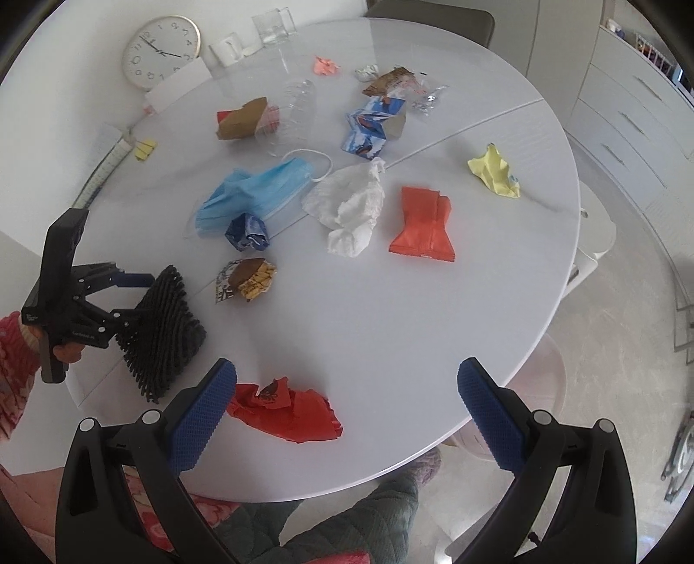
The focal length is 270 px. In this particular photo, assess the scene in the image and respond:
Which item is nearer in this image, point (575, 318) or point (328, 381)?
point (328, 381)

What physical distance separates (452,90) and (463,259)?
0.304 metres

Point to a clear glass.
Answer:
[273,27]

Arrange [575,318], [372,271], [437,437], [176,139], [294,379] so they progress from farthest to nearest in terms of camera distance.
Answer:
1. [575,318]
2. [176,139]
3. [372,271]
4. [294,379]
5. [437,437]

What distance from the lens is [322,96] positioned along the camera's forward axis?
0.345 metres

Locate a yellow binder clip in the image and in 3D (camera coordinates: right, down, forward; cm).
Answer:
(145, 148), at (-43.5, -29.8, 39.9)

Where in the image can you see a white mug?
(226, 50)

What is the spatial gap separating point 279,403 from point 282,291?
105 mm

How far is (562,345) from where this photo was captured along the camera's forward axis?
2.573 ft

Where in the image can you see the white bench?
(597,225)

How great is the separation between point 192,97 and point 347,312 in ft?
2.274

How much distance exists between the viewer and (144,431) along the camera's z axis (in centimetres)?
5.5

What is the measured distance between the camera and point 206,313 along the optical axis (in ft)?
0.806

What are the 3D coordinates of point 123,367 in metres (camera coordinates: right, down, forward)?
(-0.284, 0.104, 0.241)

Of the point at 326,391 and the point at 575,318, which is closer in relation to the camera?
the point at 326,391

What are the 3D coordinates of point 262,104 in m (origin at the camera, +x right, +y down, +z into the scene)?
(-0.112, -0.242, 0.284)

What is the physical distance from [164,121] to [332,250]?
0.629 metres

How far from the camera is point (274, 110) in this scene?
291 mm

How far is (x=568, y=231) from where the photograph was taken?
20.9cm

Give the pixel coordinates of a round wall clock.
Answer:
[161,50]

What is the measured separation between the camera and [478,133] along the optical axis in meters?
0.270

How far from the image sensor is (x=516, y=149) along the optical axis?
254mm

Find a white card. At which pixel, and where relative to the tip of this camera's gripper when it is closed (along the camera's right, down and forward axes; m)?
[176, 87], offset (-0.467, -0.583, 0.339)
